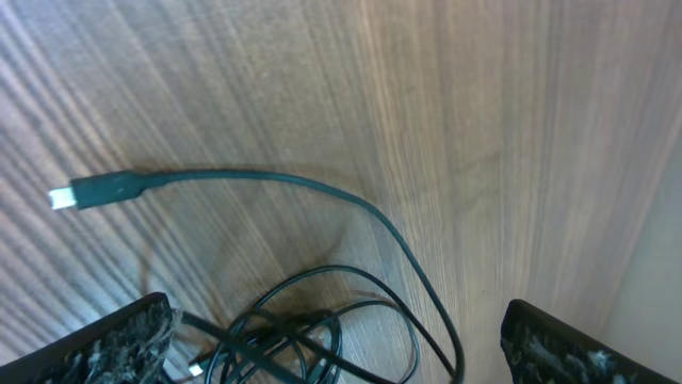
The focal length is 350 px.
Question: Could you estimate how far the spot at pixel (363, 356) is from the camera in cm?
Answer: about 30.3 centimeters

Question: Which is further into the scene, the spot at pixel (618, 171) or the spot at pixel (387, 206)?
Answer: the spot at pixel (618, 171)

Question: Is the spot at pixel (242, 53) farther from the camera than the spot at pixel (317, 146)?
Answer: no

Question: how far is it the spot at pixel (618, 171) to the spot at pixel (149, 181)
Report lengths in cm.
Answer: about 44.7 centimeters

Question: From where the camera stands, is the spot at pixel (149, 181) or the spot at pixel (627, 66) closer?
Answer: the spot at pixel (149, 181)

